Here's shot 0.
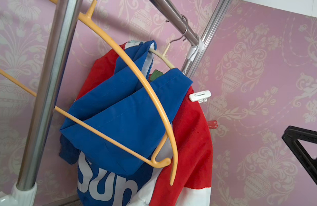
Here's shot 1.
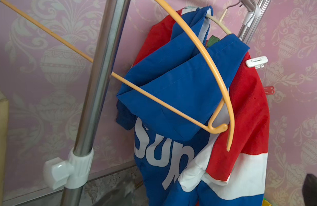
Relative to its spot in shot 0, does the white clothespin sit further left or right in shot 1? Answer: Right
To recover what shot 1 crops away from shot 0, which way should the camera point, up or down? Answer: Up
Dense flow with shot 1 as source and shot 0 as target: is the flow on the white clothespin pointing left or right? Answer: Left
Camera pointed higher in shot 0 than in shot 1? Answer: Yes
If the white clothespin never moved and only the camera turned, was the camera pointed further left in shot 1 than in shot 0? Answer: Yes
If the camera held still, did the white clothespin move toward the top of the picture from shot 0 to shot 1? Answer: Yes
